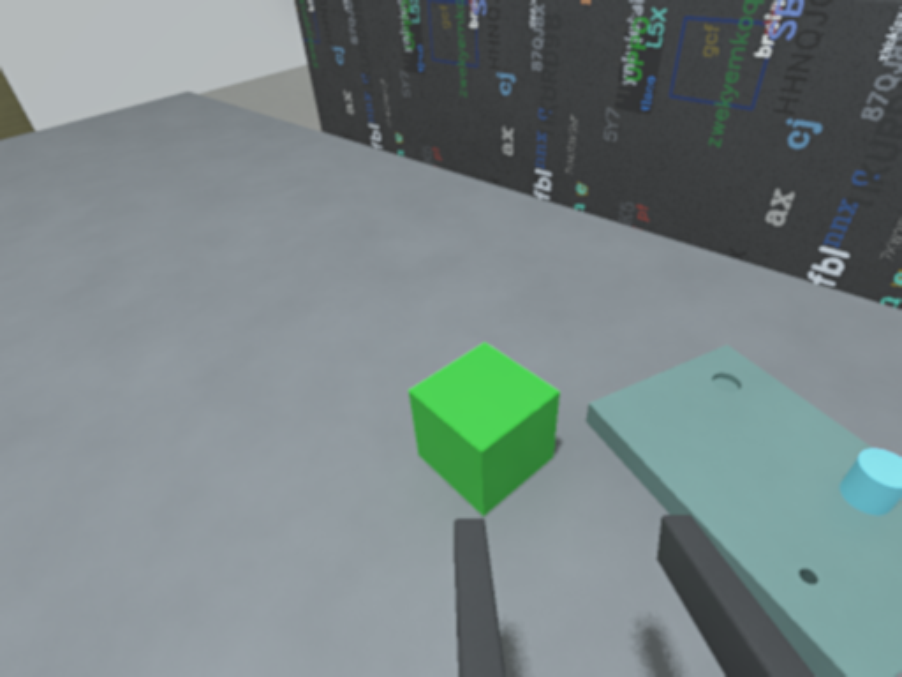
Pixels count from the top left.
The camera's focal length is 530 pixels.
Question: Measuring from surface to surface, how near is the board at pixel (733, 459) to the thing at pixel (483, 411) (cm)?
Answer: 2.9

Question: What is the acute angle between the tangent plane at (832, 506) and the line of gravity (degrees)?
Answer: 90

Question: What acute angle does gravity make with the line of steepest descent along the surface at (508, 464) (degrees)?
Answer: 0

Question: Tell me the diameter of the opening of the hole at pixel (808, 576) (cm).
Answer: 0.6

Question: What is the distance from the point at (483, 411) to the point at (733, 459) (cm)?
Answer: 12.0

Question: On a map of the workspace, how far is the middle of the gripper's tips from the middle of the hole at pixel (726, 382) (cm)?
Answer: 17.1

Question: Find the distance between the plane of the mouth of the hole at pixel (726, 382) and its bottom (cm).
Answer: 0.4

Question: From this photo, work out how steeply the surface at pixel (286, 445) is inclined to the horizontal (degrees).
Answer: 0

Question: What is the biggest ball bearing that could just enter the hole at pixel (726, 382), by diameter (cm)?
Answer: 1.5

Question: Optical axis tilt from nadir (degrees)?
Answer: 50

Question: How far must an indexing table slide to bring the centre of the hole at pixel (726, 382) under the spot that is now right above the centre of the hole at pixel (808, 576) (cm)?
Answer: 10.5

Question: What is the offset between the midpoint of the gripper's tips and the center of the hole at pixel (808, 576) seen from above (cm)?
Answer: 10.4

